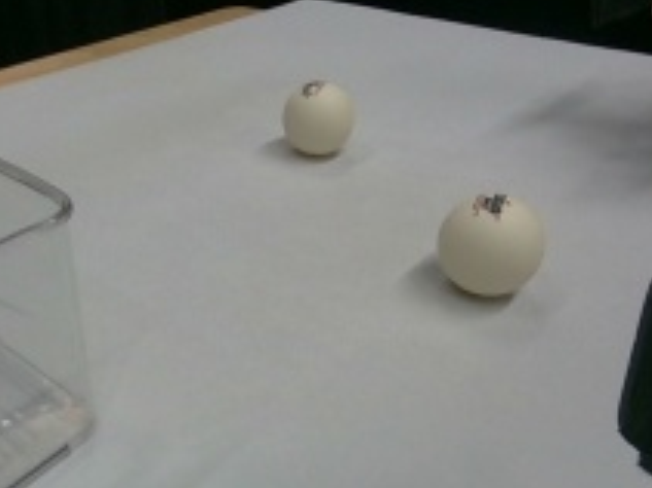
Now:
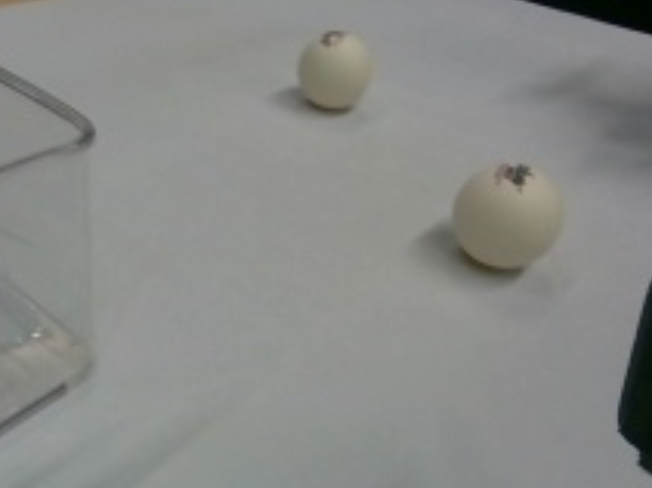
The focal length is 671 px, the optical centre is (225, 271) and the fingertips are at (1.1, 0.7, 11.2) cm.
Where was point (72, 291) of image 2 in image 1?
[69, 355]
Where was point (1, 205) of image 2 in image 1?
out of view
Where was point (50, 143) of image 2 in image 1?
[35, 218]
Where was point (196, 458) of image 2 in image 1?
out of view
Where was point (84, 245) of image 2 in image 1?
[76, 310]
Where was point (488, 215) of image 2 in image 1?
[470, 245]
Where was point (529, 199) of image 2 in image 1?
[509, 226]
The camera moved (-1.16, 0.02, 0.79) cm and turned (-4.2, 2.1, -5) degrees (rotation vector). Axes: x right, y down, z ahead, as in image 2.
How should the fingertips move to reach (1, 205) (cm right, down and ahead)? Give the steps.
Match in image 1: out of view, so can't triangulate
Estimated depth ~ 14.8 cm
Right of the camera = (x - centre x) * depth / focal length = (1 - 225) * 14.8 / 671 = -4.9 cm
Down from the camera = (y - centre y) * depth / focal length = (205 - 271) * 14.8 / 671 = -1.5 cm
Offset = (right, down, depth) - fingertips = (-4.9, -1.5, 14.8) - (1.1, 0.7, 11.2) = (-6.0, -2.2, 3.6) cm
Would the fingertips close on that exact spot? no
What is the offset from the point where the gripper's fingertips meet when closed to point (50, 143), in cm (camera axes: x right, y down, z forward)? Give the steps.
Match in image 1: (35, 218)
Lens distortion: small
Without the rotation = (35, 218) rotated by (4.2, -2.1, 5) degrees = (14, 149)
Parallax in x = 14 - 50 = -36 px
Pixels from centre = 14 - 225 = -211 px
Depth = (focal length * move right - pixels from centre * move ahead) / parallax = (671 * (-1.16) - (-211) * 0.79) / (-36) = (-778.36 - (-166.69)) / (-36) = -611.67 / (-36) = 17.0 cm
Right of the camera = (x - centre x) * depth / focal length = (50 - 225) * 17.0 / 671 = -4.4 cm
Down from the camera = (y - centre y) * depth / focal length = (143 - 271) * 17.0 / 671 = -3.2 cm
Offset = (right, down, depth) - fingertips = (-4.4, -3.2, 17.0) - (1.1, 0.7, 11.2) = (-5.5, -3.9, 5.8) cm
Would the fingertips close on that exact spot? no
